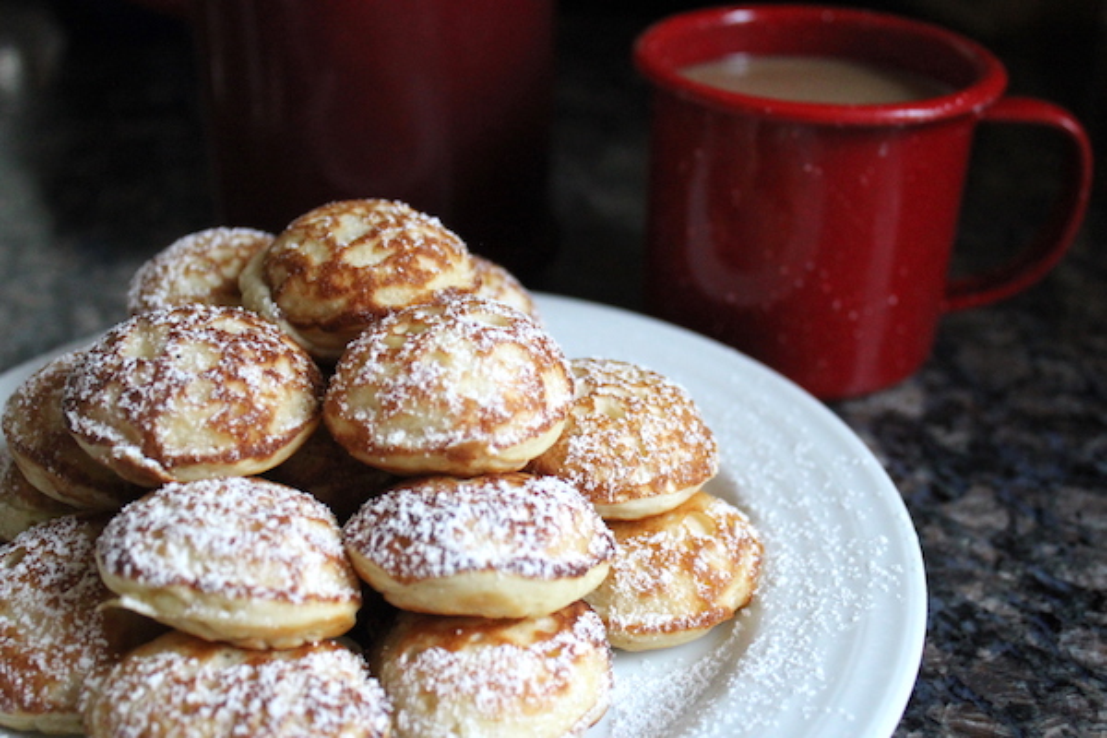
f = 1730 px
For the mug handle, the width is 36 mm.
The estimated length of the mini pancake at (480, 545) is 48 mm.
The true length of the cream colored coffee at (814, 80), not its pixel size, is 66 mm.
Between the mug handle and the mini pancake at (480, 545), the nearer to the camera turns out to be the mini pancake.
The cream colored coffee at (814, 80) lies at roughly 425 mm from the camera.
